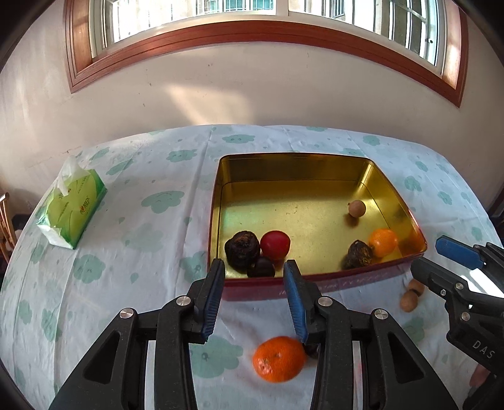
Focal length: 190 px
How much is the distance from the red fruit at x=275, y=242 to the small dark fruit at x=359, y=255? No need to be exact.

4 inches.

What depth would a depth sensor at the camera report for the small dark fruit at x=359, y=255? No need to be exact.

7 inches.

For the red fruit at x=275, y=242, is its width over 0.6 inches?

Yes.

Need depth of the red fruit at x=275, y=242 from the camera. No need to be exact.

7 inches.

